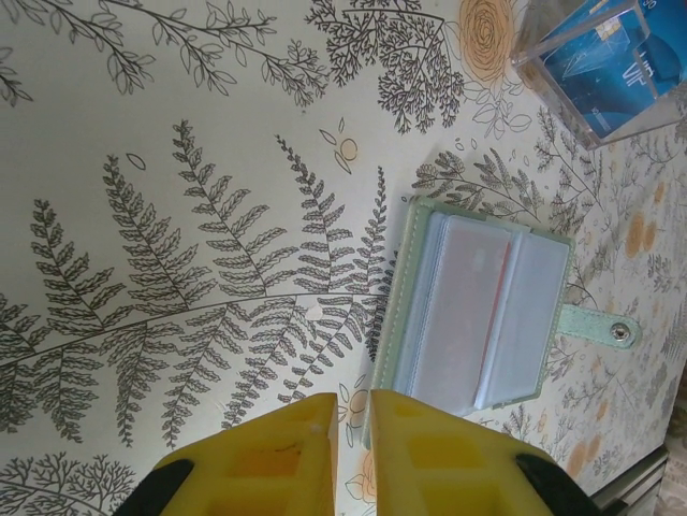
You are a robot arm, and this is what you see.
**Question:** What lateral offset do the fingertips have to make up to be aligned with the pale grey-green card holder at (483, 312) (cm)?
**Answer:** right 6.4 centimetres

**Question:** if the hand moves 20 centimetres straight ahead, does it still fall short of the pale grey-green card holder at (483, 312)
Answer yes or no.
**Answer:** no

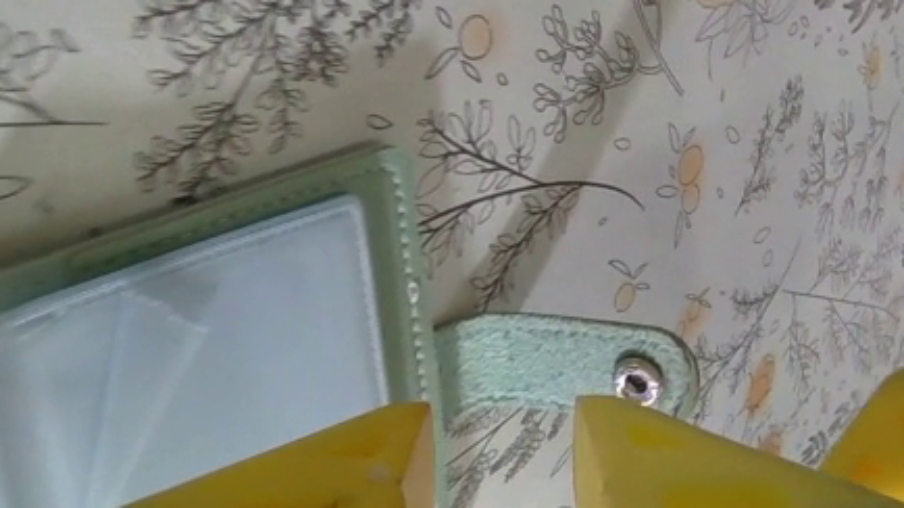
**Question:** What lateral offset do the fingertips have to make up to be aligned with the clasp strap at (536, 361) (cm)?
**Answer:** right 0.7 centimetres

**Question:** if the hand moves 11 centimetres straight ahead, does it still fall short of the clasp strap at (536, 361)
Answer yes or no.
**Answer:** no

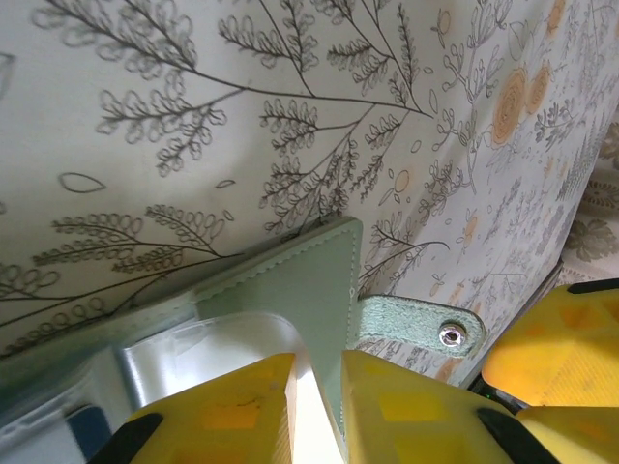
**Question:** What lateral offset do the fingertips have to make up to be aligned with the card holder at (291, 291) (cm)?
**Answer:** left 0.8 centimetres

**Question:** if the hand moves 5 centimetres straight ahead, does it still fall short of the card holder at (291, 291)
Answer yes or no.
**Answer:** no

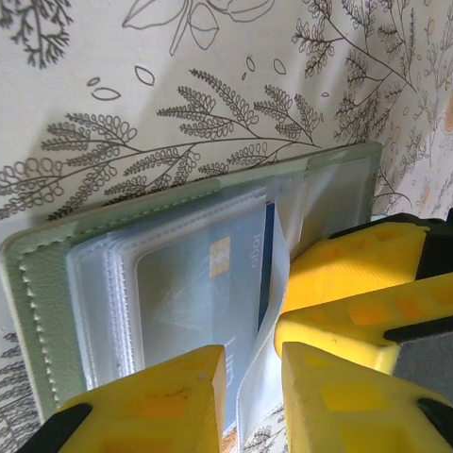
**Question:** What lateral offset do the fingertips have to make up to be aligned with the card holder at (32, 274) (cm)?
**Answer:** left 4.7 centimetres

